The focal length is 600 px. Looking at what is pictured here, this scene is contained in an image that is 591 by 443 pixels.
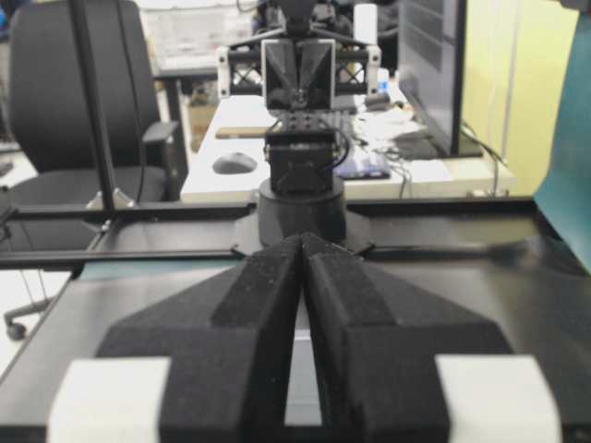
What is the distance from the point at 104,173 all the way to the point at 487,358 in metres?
0.810

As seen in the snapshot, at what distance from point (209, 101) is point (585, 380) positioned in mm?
2106

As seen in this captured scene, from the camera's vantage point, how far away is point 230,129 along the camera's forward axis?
1332mm

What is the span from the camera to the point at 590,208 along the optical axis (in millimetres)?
739

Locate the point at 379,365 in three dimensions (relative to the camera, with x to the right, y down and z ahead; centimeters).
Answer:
(1.2, 1.8, 7.9)

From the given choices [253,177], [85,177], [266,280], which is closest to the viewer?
[266,280]

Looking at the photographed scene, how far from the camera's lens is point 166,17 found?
2149 mm

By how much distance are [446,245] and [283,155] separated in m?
0.256

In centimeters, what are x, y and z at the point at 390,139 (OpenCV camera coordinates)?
(21.2, -19.5, 129.3)

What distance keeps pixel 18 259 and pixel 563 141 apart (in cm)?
73.1

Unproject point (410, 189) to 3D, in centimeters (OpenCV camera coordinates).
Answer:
(21.7, -7.4, 109.8)

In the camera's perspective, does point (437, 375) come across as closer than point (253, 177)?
Yes

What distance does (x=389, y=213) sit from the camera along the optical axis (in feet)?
2.866

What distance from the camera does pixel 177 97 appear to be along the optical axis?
1.984m

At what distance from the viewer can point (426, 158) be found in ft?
3.913

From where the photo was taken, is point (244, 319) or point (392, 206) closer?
point (244, 319)

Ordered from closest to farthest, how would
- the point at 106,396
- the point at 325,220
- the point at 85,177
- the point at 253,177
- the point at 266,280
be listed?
the point at 106,396 → the point at 266,280 → the point at 325,220 → the point at 253,177 → the point at 85,177

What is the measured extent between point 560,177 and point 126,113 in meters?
1.110

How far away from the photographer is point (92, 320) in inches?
25.15

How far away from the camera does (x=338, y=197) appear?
721mm

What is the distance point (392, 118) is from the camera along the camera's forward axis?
1.426 m

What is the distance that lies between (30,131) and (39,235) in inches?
31.10

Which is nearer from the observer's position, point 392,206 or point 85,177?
point 392,206
